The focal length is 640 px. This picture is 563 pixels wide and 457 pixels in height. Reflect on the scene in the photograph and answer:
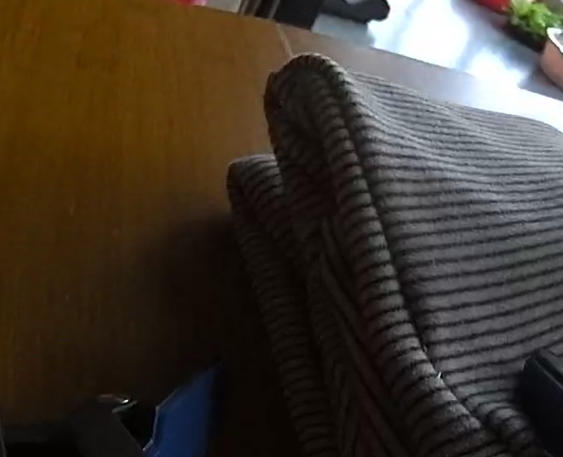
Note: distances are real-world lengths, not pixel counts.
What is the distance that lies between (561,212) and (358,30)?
1787 millimetres

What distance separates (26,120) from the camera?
0.245 m

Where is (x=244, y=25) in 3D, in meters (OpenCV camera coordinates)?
(-0.024, -0.121, 0.370)

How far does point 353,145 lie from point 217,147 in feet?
0.430

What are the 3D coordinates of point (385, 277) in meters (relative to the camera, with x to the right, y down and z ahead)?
(0.022, 0.011, 0.137)

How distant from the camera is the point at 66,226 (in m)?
0.215

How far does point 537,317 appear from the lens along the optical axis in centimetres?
14.5

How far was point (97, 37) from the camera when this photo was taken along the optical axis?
1.007ft

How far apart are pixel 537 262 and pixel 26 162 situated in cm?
18.3

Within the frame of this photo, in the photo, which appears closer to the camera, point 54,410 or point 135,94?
point 54,410

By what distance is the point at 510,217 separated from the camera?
0.157m

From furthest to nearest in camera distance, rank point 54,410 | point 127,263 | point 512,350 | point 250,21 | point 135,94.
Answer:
point 250,21, point 135,94, point 127,263, point 54,410, point 512,350

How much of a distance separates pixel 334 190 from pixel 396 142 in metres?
0.020

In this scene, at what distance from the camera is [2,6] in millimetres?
299

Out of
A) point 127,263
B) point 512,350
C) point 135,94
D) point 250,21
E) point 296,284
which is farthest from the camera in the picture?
point 250,21

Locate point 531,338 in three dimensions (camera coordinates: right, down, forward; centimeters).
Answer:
(5.9, 2.6, 14.2)

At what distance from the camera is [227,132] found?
28.6 centimetres

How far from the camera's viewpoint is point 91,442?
9.1 centimetres

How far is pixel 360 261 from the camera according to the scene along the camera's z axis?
0.141 m

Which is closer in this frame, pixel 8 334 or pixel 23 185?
pixel 8 334

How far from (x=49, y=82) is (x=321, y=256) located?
0.173 m

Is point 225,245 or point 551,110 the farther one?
point 551,110

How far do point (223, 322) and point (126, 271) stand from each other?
37 millimetres
